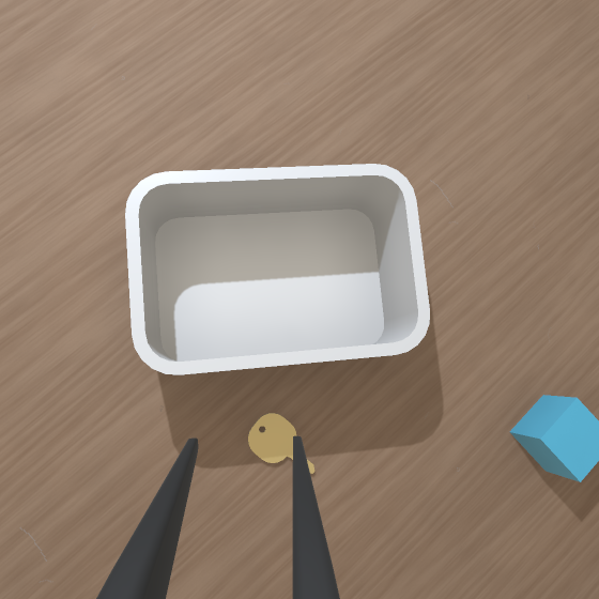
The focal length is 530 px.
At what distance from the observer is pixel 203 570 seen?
1.004ft

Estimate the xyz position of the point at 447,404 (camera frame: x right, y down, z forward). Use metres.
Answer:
(0.095, 0.068, 0.338)

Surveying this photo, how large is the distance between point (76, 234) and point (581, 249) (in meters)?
0.334

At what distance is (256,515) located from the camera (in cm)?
31.4

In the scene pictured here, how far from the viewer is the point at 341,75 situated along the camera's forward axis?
0.358 metres

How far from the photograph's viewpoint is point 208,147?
1.113ft

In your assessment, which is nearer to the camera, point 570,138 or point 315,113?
point 315,113

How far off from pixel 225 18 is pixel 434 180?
0.177 m

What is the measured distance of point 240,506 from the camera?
0.313 metres

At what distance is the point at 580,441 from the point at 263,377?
0.627ft

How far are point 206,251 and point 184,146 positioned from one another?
2.80 inches

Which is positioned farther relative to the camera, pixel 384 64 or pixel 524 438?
pixel 384 64

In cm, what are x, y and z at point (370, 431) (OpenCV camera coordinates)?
(4.4, 8.2, 32.9)

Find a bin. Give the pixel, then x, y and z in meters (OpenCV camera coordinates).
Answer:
(274, 266), at (-0.016, -0.021, 0.332)

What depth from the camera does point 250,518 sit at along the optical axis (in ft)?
1.028

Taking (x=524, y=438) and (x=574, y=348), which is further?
(x=574, y=348)

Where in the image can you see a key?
[273,439]

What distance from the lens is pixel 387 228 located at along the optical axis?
0.316m

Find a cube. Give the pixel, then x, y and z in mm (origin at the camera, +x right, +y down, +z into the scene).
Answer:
[561, 436], at (153, 81, 310)

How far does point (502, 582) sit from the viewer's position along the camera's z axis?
1.077ft
